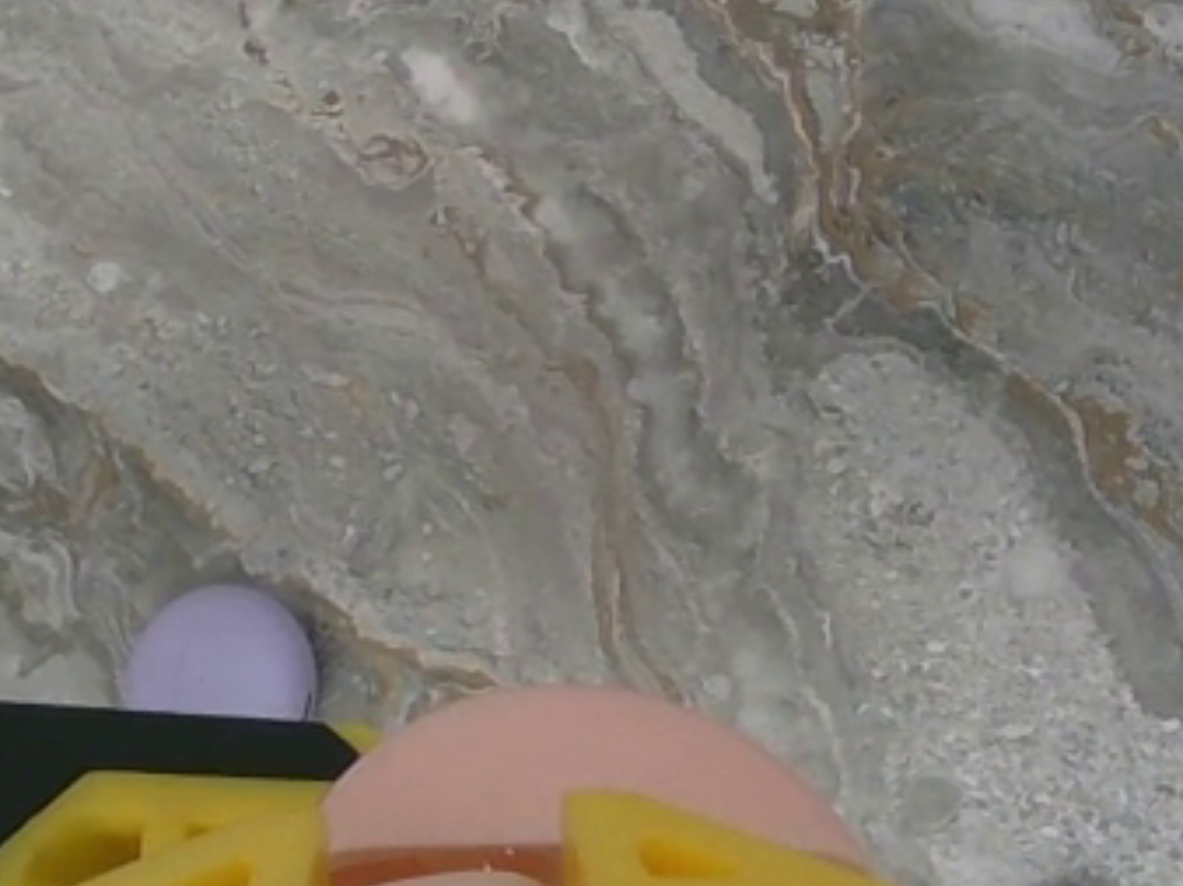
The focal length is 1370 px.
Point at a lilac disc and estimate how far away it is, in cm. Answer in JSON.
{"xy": [225, 646], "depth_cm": 33.2}
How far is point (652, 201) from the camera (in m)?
0.355
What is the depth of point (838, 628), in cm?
30.6
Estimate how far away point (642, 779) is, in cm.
10.3
